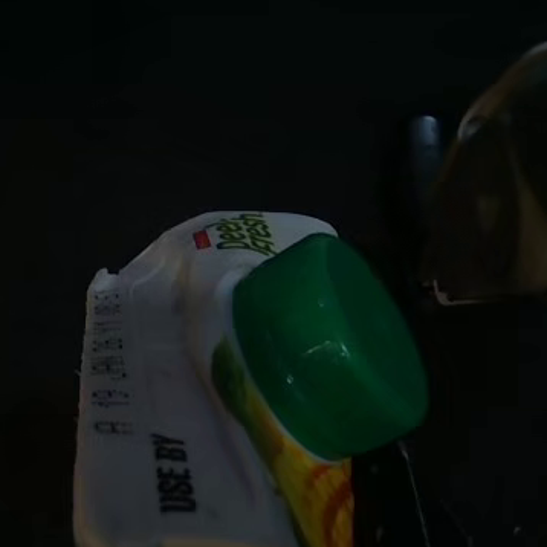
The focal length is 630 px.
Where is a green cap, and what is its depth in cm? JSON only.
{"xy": [321, 346], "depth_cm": 6.5}
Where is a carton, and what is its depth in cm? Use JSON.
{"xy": [237, 446], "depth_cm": 6.6}
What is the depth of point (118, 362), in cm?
7.1
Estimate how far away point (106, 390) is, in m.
0.068
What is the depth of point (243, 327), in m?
0.070
